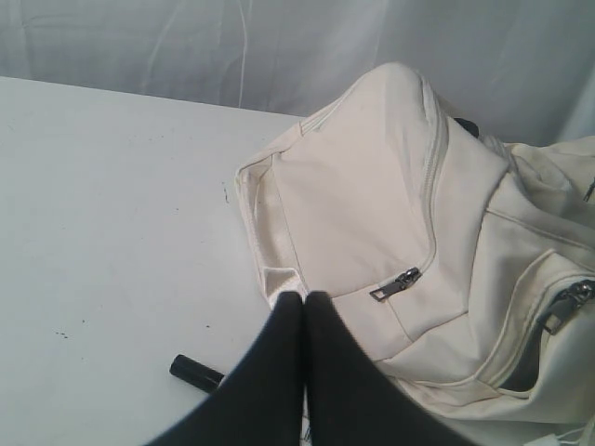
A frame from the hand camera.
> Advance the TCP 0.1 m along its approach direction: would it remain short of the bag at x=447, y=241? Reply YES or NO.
YES
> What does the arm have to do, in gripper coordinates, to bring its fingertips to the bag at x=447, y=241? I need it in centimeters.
Go 9 cm to the right, 4 cm down and 14 cm forward.
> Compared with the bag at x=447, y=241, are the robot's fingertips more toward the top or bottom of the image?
The robot's fingertips are nearer the bottom of the image than the bag at x=447, y=241.
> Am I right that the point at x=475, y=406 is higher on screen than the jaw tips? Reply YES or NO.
NO.
